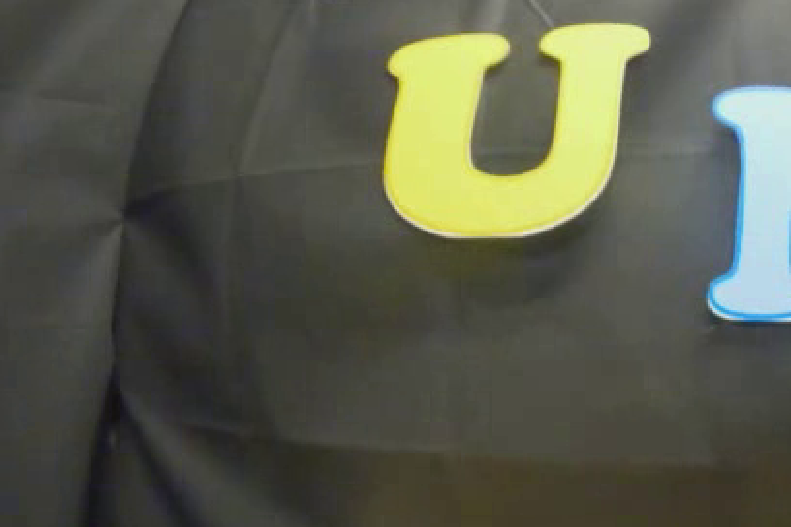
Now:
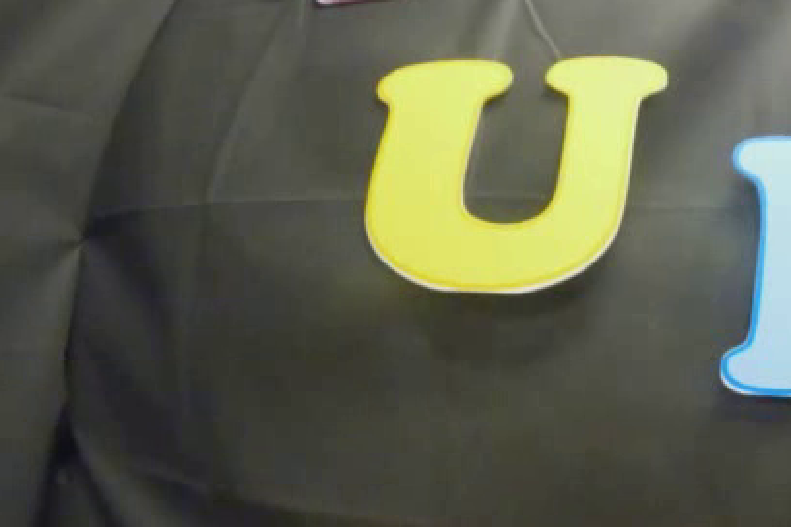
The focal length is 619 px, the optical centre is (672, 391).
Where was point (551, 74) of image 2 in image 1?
[545, 42]
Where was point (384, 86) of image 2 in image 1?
[394, 61]
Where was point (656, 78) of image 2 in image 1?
[640, 40]
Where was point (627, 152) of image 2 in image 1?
[616, 107]
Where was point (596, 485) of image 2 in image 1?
[599, 408]
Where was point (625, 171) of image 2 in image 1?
[614, 125]
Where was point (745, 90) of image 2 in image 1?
[725, 46]
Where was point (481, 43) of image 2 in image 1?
[480, 18]
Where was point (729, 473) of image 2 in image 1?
[720, 395]
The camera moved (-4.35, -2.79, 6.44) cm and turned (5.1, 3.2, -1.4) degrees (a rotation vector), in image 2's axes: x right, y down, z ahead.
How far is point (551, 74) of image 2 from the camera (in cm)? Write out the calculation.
Match in image 1: (545, 42)
Lens distortion: too large to triangulate
Depth by eye ~ 56.0 cm
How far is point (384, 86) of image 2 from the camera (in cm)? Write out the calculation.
Match in image 1: (394, 61)
Lens distortion: too large to triangulate
Depth by eye ~ 54.4 cm
